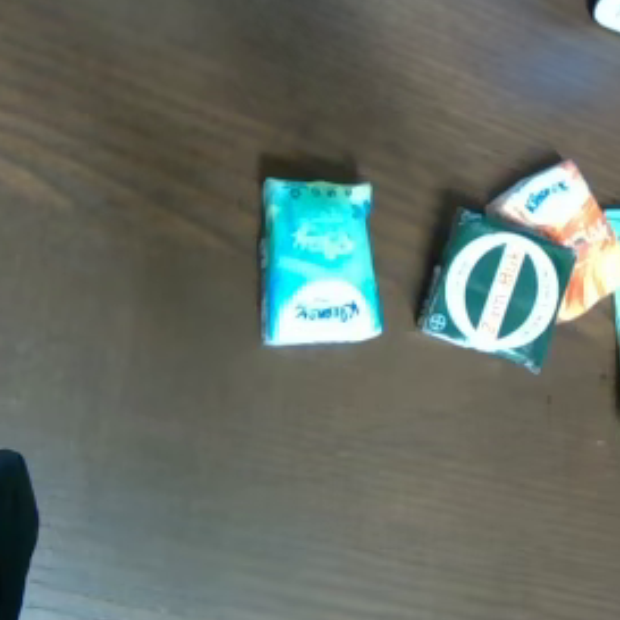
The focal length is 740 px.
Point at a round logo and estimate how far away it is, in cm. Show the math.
Location: (482, 330)
Edge pixels: (483, 236), (520, 346)
Size in pixels = sqrt((520 - 483)^2 + (346 - 236)^2) = 116 px
Actual size: about 5.6 cm
Depth = focal length * actual size / size in pixels = 740 * 5.6 / 116 = 35.7 cm
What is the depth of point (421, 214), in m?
0.392
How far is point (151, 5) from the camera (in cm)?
36.6
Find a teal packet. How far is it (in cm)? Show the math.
Location: (321, 289)
Edge pixels: (321, 182), (321, 341)
Size in pixels = 341 - 182 = 159 px
Actual size: about 7.2 cm
Depth = focal length * actual size / size in pixels = 740 * 7.2 / 159 = 33.5 cm
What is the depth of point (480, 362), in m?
0.385
